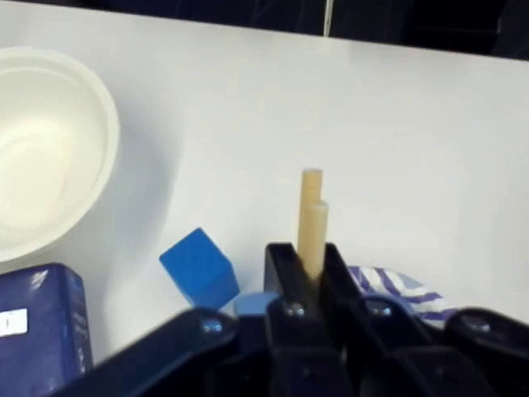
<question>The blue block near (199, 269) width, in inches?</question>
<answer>1.2 inches.</answer>
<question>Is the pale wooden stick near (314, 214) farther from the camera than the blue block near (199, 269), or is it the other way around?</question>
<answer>The blue block.</answer>
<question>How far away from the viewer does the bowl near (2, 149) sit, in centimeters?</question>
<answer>42.7 centimeters.</answer>
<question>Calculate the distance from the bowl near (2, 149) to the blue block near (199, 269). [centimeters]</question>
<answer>19.3 centimeters.</answer>
